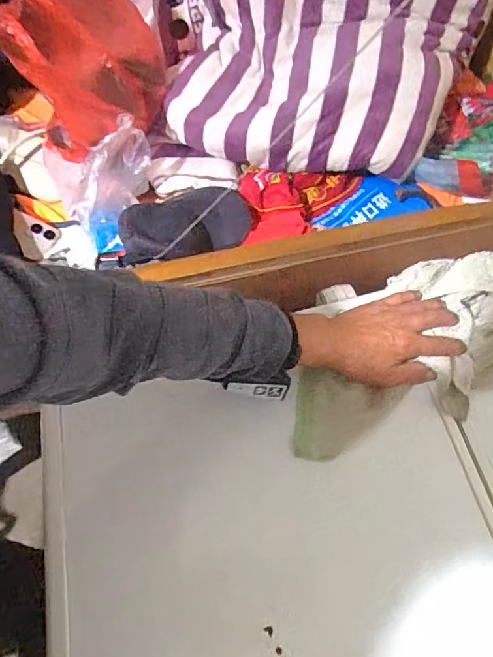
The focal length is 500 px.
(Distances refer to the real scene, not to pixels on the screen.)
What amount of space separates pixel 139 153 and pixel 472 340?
64.8 centimetres

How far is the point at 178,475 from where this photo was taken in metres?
0.80

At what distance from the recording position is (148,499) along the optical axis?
79.8 cm

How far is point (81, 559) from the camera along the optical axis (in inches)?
30.68

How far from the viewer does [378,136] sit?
880 mm

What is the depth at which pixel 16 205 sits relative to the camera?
1028 mm

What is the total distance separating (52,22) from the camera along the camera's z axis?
34.15 inches

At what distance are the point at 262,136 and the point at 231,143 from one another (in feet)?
0.21

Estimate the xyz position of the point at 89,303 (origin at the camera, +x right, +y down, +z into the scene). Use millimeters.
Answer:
(-106, -19, 353)

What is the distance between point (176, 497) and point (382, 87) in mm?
805

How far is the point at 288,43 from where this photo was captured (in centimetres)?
96.6

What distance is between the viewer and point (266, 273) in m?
0.75

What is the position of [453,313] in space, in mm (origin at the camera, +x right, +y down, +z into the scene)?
(242, -18, 565)

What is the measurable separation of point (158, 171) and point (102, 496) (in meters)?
0.60

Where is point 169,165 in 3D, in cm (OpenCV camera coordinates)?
(-15.3, -32.9, 99.5)

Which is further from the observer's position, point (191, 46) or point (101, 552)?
point (191, 46)

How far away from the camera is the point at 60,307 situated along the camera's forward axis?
33.7 cm

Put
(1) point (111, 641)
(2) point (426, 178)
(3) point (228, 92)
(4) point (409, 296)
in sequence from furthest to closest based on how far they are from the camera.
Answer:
(3) point (228, 92)
(2) point (426, 178)
(1) point (111, 641)
(4) point (409, 296)

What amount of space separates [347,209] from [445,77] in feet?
1.09

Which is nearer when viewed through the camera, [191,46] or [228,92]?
[228,92]

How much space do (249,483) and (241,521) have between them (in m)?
0.06

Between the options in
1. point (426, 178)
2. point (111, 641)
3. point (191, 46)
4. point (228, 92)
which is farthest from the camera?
point (191, 46)
